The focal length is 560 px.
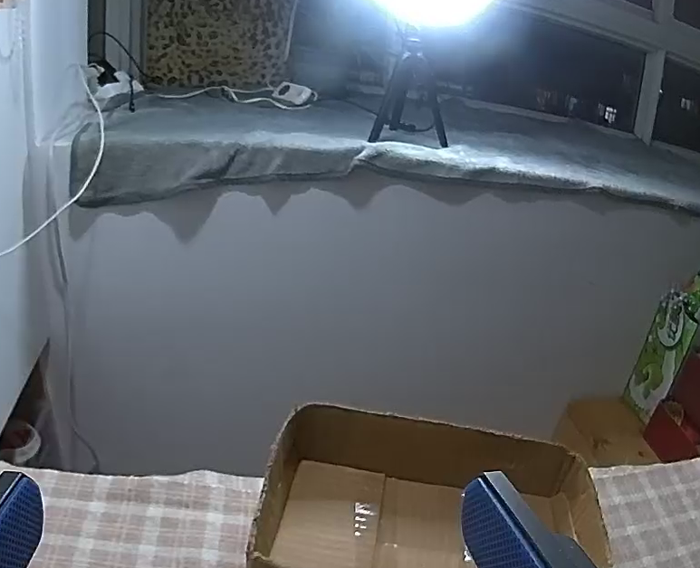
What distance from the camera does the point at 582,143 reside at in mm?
1221

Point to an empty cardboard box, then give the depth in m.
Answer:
[421,540], 0.409 m

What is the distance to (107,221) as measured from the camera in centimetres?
73.7

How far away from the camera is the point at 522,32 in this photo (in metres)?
1.45

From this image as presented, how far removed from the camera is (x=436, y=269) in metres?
0.86

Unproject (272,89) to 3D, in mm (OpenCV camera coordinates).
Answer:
(-155, -416, 1133)

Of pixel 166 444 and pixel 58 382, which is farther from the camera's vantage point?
pixel 166 444

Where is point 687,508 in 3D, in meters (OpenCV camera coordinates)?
(0.363, 0.219, 0.468)

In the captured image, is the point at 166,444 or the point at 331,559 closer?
the point at 331,559

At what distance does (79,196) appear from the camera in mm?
701

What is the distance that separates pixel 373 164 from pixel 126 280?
15.75 inches

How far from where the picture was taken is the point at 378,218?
2.656 feet

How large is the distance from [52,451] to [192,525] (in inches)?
24.72

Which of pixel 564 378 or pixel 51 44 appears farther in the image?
pixel 564 378

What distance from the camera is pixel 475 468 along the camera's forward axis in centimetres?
46.0

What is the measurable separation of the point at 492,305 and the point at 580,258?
178 millimetres

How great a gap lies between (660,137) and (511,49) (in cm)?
65.6

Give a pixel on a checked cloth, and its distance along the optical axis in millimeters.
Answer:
(118,544), 357 millimeters

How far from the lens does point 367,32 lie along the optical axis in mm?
1346
